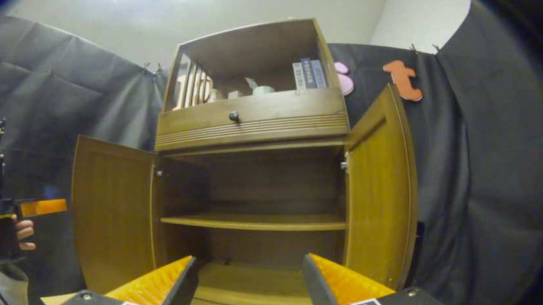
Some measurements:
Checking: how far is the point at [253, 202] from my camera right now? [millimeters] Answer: about 850 millimeters
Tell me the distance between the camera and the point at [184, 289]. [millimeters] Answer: about 93 millimeters
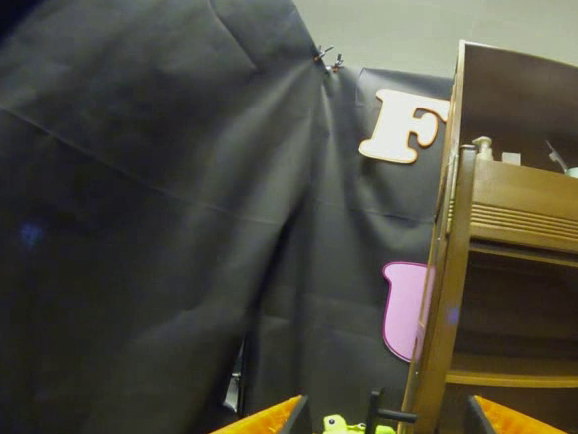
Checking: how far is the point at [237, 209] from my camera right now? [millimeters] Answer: about 652 millimeters
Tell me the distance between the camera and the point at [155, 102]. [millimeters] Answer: about 465 millimeters
